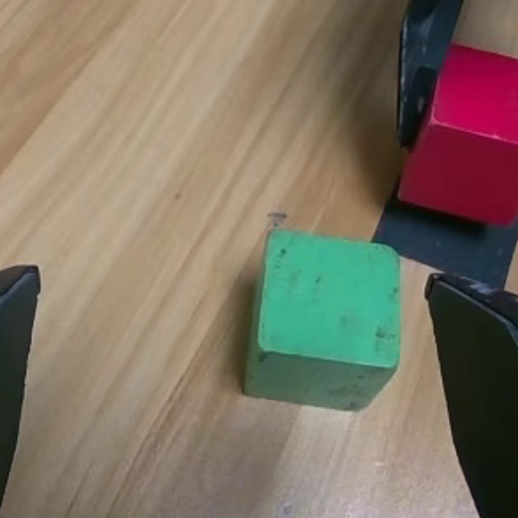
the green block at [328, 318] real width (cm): 4.1
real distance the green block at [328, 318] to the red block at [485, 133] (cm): 7.8
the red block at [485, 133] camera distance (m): 0.213
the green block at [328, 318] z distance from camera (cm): 19.6
